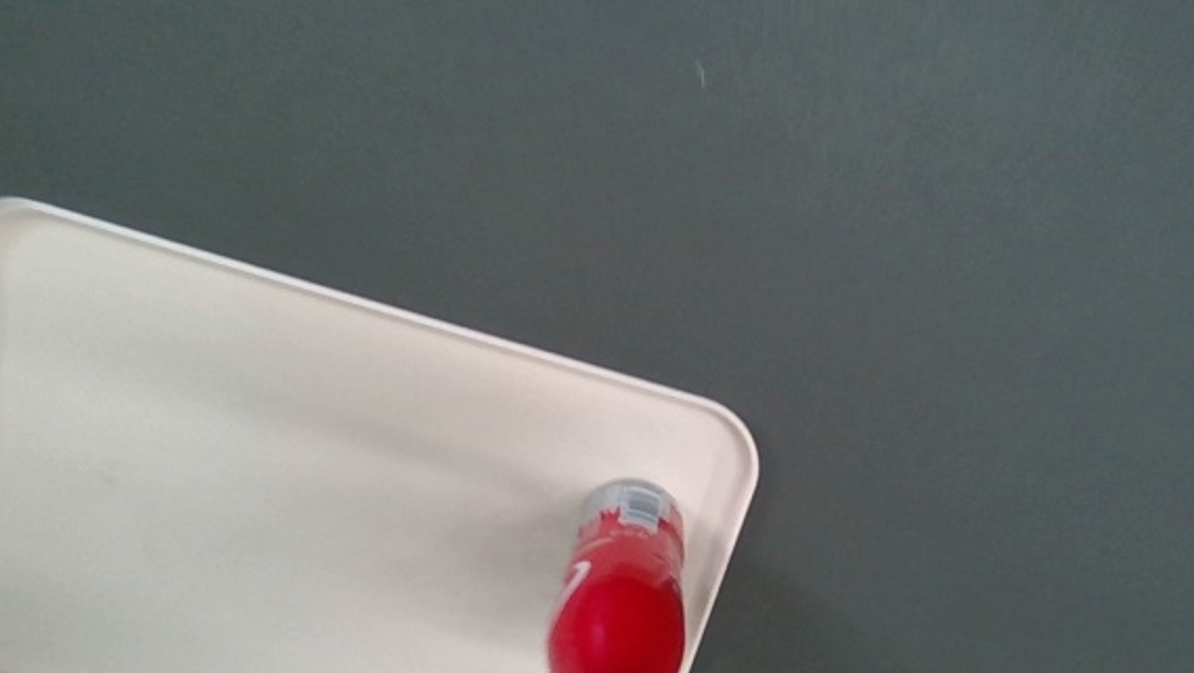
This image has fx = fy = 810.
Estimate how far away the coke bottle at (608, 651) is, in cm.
27.8
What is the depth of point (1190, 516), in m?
0.40
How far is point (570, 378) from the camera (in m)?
0.38
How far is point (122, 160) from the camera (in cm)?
35.8
